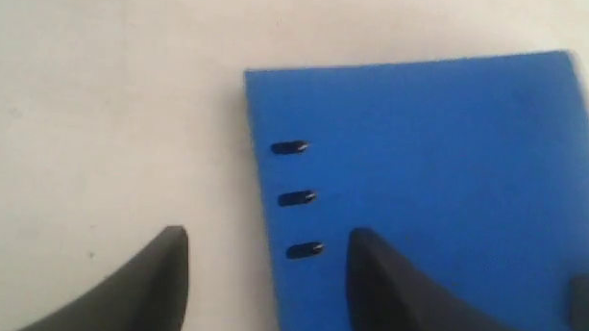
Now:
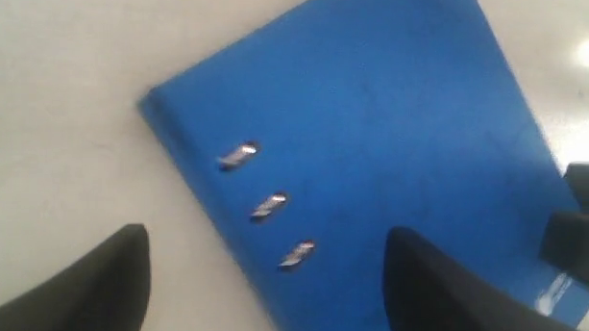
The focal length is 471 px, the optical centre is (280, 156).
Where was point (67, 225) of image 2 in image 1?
[193, 214]
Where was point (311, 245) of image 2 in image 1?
moved
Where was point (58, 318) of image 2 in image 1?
on the gripper
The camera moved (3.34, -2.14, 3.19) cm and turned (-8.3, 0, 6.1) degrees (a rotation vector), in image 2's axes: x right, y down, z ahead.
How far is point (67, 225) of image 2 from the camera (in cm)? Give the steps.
Same point in image 1: (193, 214)
Lens distortion: small
Without the rotation = (193, 214) rotated by (8.3, 0, -6.1) degrees = (197, 154)
Shift in x = 197 - 67 = 130 px
Pixels from centre = 197 - 280 = -83 px
Depth = (focal length · move right - pixels from centre · move ahead) / shift = (471 · 3.34 - (-83) · 3.19) / 130 = (1573.14 - (-264.77)) / 130 = 1837.91 / 130 = 14.1 cm
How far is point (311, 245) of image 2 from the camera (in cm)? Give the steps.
Same point in image 1: it moved, so can't triangulate
Estimated depth ≈ 17.1 cm
